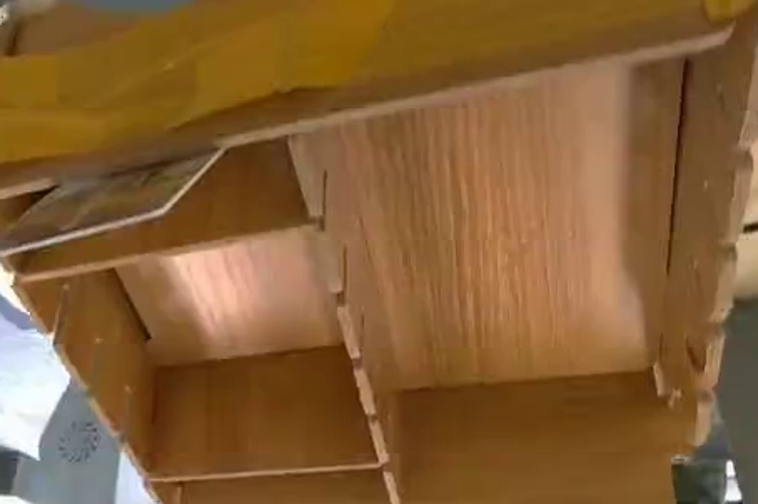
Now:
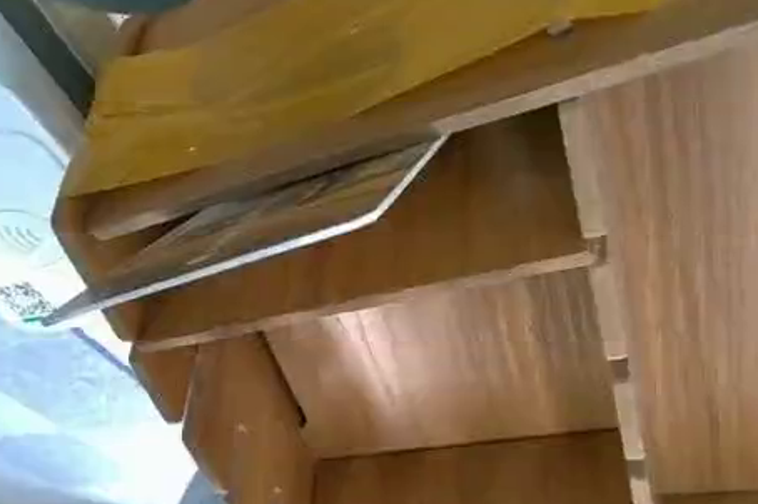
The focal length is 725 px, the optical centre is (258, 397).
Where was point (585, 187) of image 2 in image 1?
[305, 185]
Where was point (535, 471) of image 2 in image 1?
[315, 373]
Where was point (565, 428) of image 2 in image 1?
[334, 342]
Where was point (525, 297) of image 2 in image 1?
[293, 247]
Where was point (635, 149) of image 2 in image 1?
[361, 151]
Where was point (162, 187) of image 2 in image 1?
[38, 164]
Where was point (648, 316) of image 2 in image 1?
[380, 263]
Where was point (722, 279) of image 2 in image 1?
[422, 240]
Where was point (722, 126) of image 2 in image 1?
[411, 141]
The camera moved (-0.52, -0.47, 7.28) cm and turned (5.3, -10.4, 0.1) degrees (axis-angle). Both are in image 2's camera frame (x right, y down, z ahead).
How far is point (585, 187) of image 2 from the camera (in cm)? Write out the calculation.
Match in image 1: (305, 185)
Lens distortion: small
With the camera's turn undone = (305, 185) rotated by (-5.3, 10.4, -0.1) degrees = (437, 251)
Parallax in x = 437 - 585 = -148 px
Pixels from centre = 437 - 258 = 179 px
Depth = (focal length * move right - pixels from centre * move ahead) / parallax = (725 * (-0.52) - 179 * 7.28) / (-148) = (-377 - 1303.12) / (-148) = -1680.12 / (-148) = 11.4 cm
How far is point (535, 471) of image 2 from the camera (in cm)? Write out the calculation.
Match in image 1: (315, 373)
Lens distortion: small
With the camera's turn undone = (315, 373) rotated by (-5.3, 10.4, -0.1) degrees = (451, 440)
Parallax in x = 451 - 535 = -84 px
Pixels from centre = 451 - 258 = 193 px
Depth = (focal length * move right - pixels from centre * move ahead) / parallax = (725 * (-0.52) - 193 * 7.28) / (-84) = (-377 - 1405.04) / (-84) = -1782.04 / (-84) = 21.2 cm
